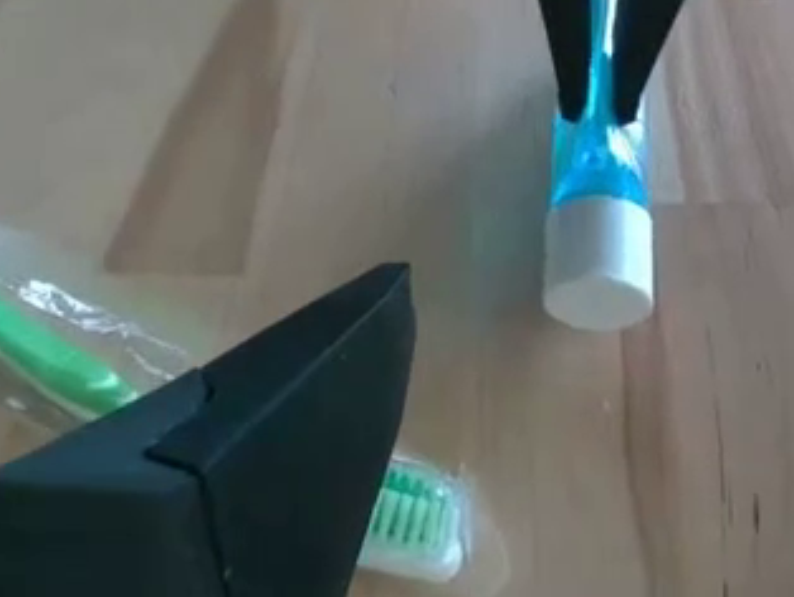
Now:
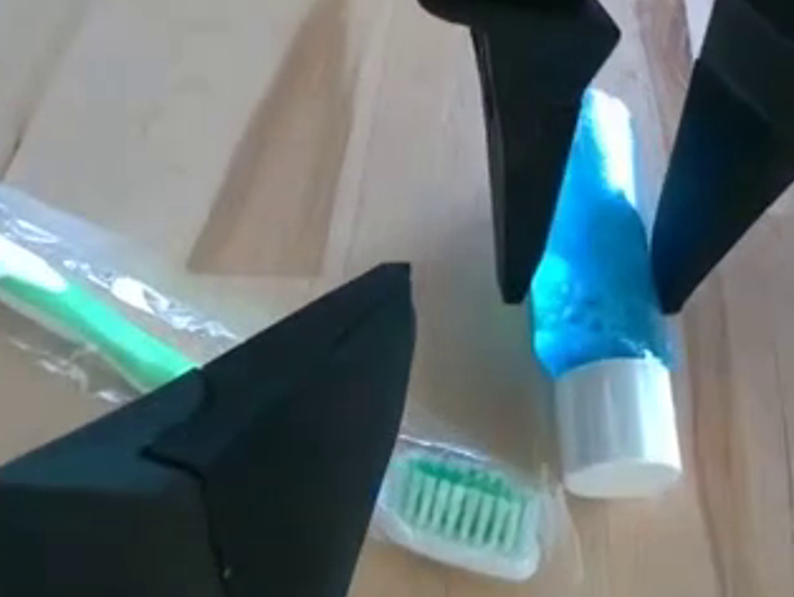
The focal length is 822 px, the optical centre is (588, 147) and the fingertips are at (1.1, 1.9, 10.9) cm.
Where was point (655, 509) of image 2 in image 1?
[584, 505]
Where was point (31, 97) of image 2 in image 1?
out of view
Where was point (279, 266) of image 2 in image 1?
[200, 265]
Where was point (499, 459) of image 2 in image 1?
[419, 458]
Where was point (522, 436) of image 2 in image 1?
[445, 435]
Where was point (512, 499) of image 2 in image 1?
[432, 499]
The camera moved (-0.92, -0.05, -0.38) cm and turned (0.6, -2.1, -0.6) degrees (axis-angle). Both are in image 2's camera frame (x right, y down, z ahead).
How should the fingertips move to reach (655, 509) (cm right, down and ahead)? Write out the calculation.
Same point in image 1: (584, 505)
Lens distortion: small
With the camera's turn undone = (584, 505) rotated by (-0.6, 2.1, 0.6) degrees = (610, 516)
Disparity in x = 610 - 655 = -45 px
Pixels from centre = 610 - 588 = 22 px
Depth = (focal length * move right - pixels from centre * move ahead) / disparity = (822 * (-0.92) - 22 * (-0.38)) / (-45) = (-756.24 - (-8.36)) / (-45) = -747.88 / (-45) = 16.6 cm
Right of the camera = (x - centre x) * depth / focal length = (655 - 588) * 16.6 / 822 = 1.4 cm
Down from the camera = (y - centre y) * depth / focal length = (509 - 147) * 16.6 / 822 = 7.3 cm
From the fingertips = (right, down, depth) - fingertips = (1.4, 7.3, 16.6) - (1.1, 1.9, 10.9) = (0.3, 5.4, 5.7) cm
Between the fingers? no
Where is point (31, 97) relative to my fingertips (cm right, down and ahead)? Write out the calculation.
Same point in image 1: out of view, so can't triangulate
Depth: about 21.3 cm
Right of the camera: about -14.6 cm
Down from the camera: about -1.3 cm
From the fingertips = (right, down, depth) - fingertips = (-14.6, -1.3, 21.3) - (1.1, 1.9, 10.9) = (-15.7, -3.2, 10.4) cm
Between the fingers? no
